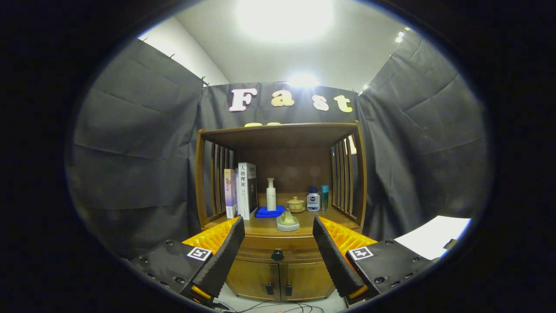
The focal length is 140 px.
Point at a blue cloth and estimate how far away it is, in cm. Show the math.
Location: (263, 213)
Opposite edges: (257, 212), (285, 210)
Apparent size = sqrt((285 - 257)^2 + (212 - 210)^2) = 28 px
Actual size: about 12.0 cm
Depth = focal length * actual size / apparent size = 140 * 12.0 / 28 = 60.0 cm
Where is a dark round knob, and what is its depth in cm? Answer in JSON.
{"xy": [276, 255], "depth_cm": 31.5}
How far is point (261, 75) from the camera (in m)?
2.488
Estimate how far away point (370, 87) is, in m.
1.308
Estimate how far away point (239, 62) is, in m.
2.005
